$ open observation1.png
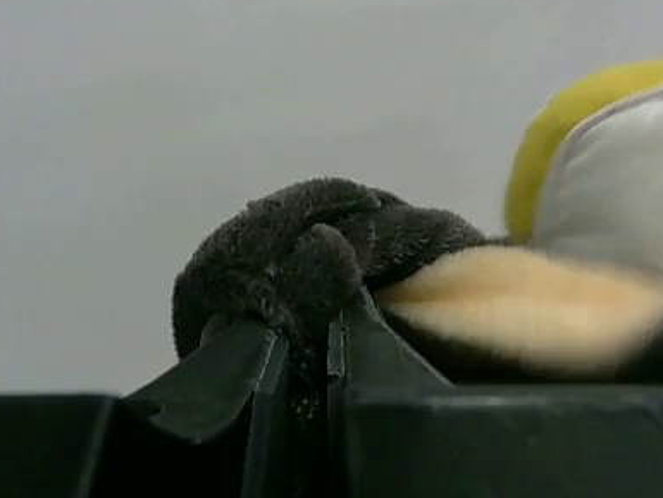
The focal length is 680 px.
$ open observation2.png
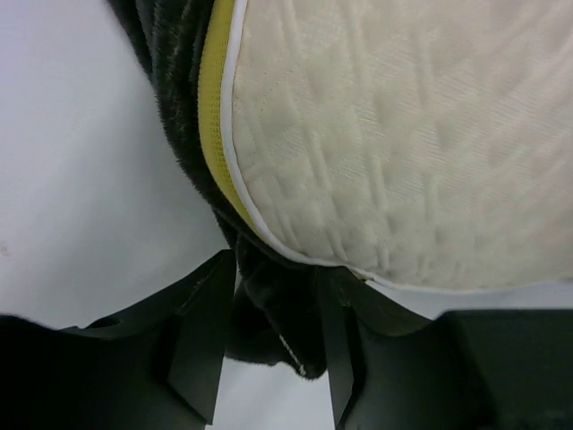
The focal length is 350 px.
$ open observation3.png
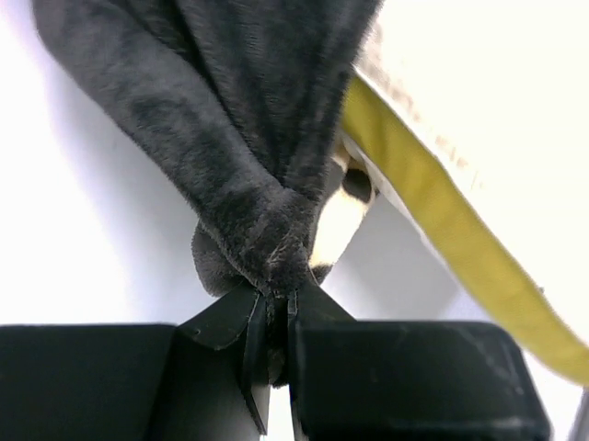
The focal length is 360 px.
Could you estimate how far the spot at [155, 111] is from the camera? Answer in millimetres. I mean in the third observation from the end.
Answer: About 498 mm
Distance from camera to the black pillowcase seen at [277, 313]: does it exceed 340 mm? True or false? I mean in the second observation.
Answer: False
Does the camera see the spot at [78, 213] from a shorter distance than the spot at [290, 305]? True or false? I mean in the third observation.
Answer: False
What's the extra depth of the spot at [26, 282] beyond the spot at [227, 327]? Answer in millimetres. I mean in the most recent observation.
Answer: About 177 mm
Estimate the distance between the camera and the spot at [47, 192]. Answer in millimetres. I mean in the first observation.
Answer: About 481 mm
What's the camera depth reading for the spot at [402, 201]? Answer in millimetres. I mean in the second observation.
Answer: About 99 mm
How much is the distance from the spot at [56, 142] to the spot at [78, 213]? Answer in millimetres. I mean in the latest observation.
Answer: About 57 mm
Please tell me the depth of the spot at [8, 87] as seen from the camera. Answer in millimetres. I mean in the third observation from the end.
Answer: About 440 mm
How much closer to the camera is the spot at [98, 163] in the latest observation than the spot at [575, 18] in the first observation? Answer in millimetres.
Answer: 407 mm
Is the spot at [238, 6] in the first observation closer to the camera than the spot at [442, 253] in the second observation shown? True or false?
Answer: False
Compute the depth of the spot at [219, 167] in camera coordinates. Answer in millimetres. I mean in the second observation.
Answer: About 95 mm
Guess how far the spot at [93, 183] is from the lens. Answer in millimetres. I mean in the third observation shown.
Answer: About 271 mm
